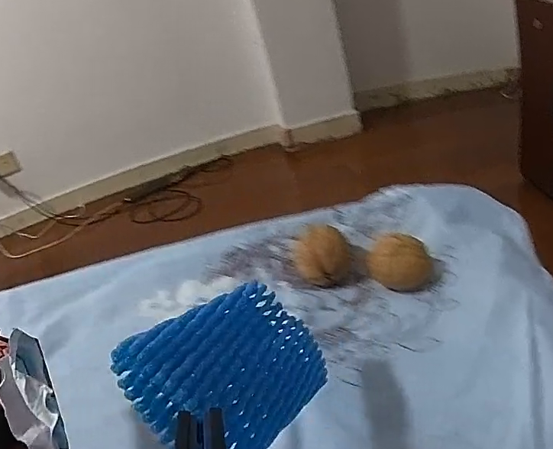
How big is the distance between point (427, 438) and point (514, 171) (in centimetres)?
140.5

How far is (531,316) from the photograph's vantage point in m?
0.226

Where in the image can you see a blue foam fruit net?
[224, 358]

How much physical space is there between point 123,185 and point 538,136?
1.437m

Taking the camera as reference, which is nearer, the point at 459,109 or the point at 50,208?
the point at 50,208

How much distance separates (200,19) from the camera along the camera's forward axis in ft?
5.105

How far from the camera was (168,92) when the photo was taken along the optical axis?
165.1cm

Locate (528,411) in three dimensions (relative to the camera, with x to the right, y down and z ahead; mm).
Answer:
(121, 79, 184)

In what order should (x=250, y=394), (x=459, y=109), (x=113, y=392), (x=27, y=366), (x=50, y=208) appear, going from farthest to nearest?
(x=459, y=109)
(x=50, y=208)
(x=113, y=392)
(x=27, y=366)
(x=250, y=394)

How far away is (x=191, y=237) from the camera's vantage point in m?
1.375

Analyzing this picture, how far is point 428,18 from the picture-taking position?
1829 millimetres

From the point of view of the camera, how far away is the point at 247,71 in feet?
5.537

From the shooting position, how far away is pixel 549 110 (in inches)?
40.61

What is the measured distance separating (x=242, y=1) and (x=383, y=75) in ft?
2.262

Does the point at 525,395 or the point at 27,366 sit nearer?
the point at 27,366

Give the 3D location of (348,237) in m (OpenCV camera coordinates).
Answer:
(0.049, 0.008, 0.315)

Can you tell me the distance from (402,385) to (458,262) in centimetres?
9.8

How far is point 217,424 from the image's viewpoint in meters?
0.107
